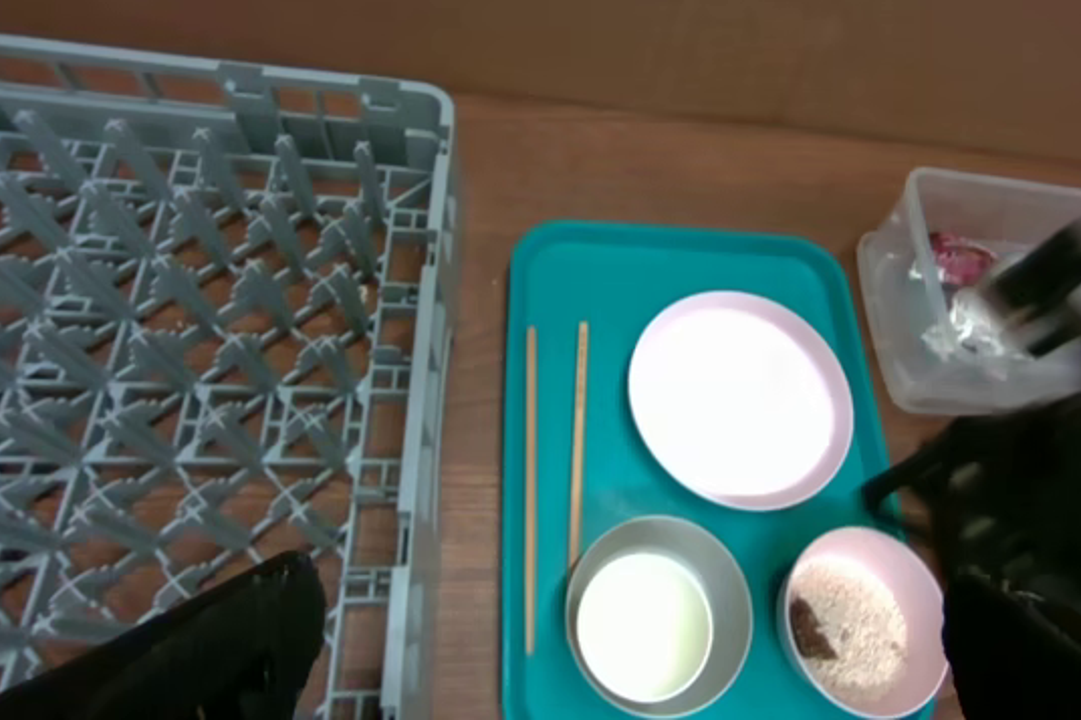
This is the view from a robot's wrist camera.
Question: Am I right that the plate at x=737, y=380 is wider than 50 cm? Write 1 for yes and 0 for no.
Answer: 0

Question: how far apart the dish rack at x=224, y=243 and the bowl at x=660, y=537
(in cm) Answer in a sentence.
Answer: The dish rack at x=224, y=243 and the bowl at x=660, y=537 are 38.1 cm apart.

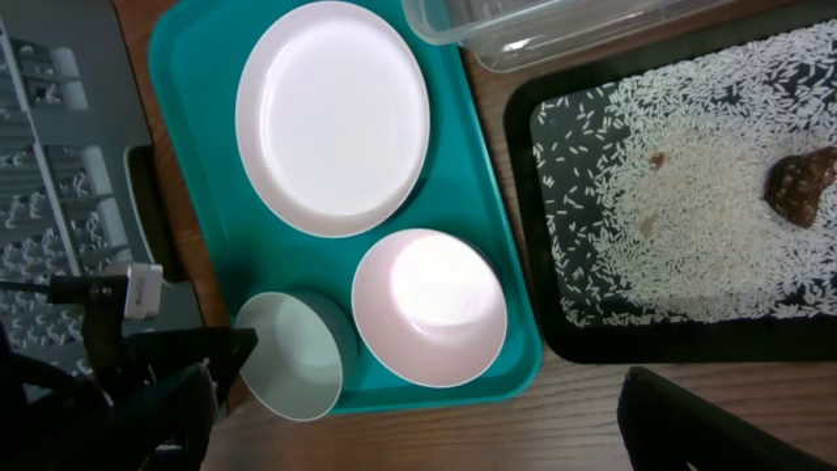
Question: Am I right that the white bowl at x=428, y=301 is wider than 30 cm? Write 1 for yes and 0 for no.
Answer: 0

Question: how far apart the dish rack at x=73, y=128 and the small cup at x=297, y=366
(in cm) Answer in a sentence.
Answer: The dish rack at x=73, y=128 and the small cup at x=297, y=366 are 31.1 cm apart.

